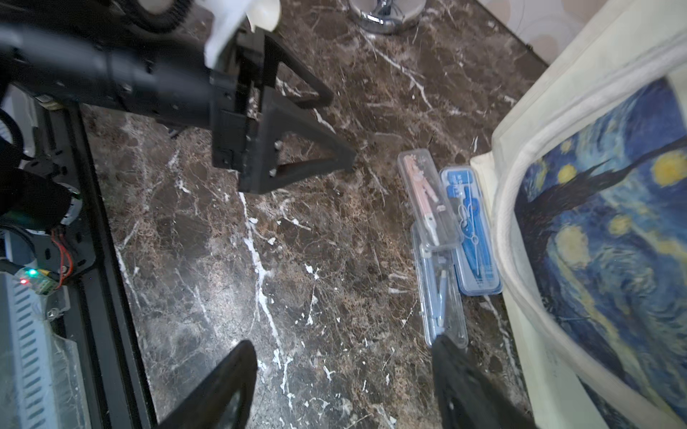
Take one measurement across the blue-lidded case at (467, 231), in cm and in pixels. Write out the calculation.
Physical span ≈ 15.8 cm
Opposite edges: (454, 165), (481, 294)
Apparent span = √((481 − 454)² + (294 − 165)²) = 132 px
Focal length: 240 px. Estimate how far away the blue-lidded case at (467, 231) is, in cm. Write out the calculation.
Depth = focal length × physical span / apparent span = 240 × 15.8 / 132 = 28.7 cm
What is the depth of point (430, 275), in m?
0.291
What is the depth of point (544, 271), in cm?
22.4
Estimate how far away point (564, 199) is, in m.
0.197
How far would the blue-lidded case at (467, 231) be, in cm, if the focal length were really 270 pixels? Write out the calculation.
Depth = focal length × physical span / apparent span = 270 × 15.8 / 132 = 32.3 cm
